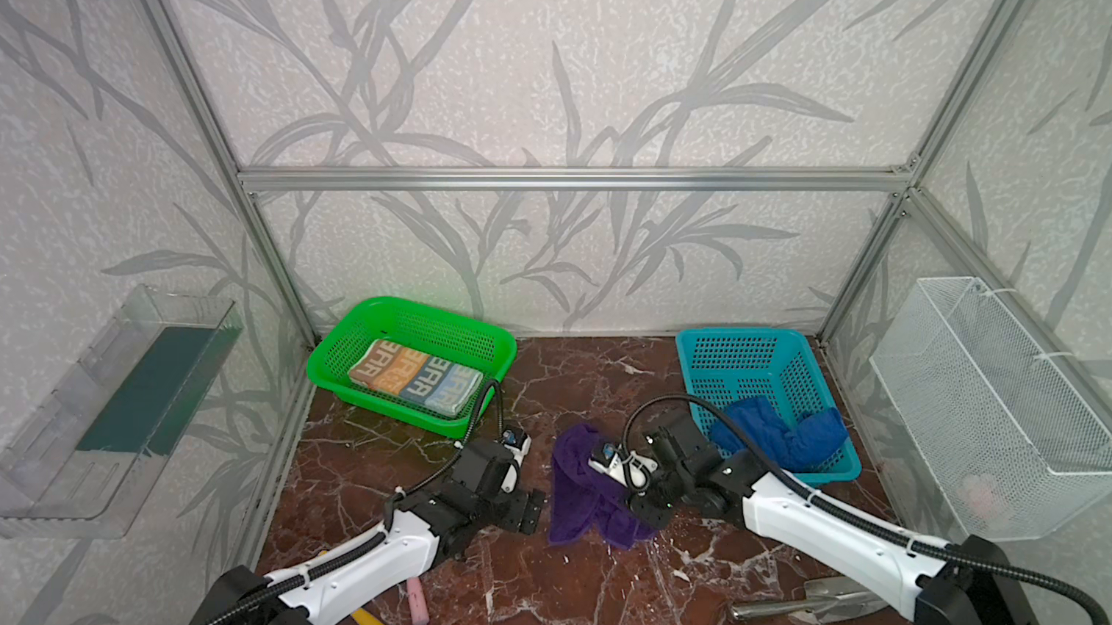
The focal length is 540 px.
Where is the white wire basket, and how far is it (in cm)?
(1016, 432), 63.4 cm
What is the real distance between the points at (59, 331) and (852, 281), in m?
1.332
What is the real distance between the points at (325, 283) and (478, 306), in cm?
33.0
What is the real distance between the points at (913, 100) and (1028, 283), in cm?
35.1
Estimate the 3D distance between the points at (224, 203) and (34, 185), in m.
0.373
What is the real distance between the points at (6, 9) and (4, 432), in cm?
45.1
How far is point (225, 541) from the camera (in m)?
0.959
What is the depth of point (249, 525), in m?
0.997
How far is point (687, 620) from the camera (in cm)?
84.7
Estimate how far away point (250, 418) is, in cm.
104.4
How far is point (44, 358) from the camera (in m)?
0.622
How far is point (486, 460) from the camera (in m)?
0.661
